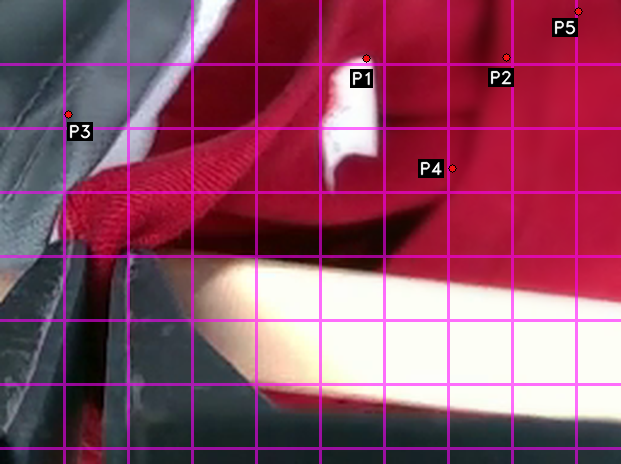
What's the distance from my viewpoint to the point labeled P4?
0.267 m.

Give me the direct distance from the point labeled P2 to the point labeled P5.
0.033 m.

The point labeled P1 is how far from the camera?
0.267 m.

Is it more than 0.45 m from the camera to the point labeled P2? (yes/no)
No.

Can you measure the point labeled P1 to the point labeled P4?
0.038 m.

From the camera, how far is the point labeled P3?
0.194 m.

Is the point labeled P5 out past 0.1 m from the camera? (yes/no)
Yes.

